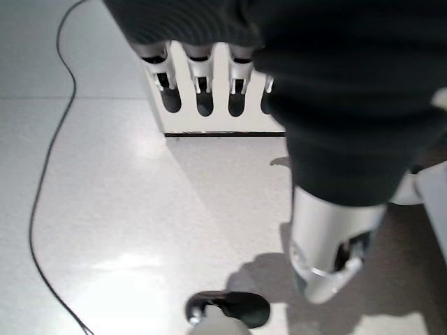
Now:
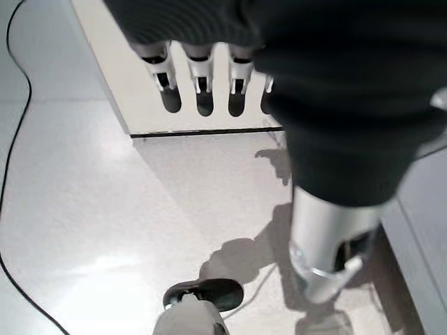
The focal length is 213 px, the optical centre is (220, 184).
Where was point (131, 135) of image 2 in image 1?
[165, 134]
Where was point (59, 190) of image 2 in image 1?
[93, 184]
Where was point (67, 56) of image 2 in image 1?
[111, 57]
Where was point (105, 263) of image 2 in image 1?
[129, 261]
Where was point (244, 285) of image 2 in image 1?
[272, 302]
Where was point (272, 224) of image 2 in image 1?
hidden
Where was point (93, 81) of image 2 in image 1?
[133, 80]
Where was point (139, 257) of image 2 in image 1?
[163, 258]
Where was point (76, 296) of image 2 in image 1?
[99, 292]
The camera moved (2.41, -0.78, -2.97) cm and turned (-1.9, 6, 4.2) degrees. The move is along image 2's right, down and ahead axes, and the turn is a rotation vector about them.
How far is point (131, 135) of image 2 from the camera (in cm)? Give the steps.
In image 1: (165, 134)
Lens distortion: small
Without the rotation = (165, 134) rotated by (1.9, -6, -4.2) degrees = (136, 130)
Disparity in x = 136 - 131 = 5 px, too small to triangulate
Depth by eye ≈ 61.5 cm
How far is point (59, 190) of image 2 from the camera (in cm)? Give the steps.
In image 1: (93, 184)
Lens distortion: small
Without the rotation = (93, 184) rotated by (1.9, -6, -4.2) degrees = (61, 188)
Disparity in x = 61 - 59 = 2 px, too small to triangulate
Depth by eye ≈ 55.5 cm
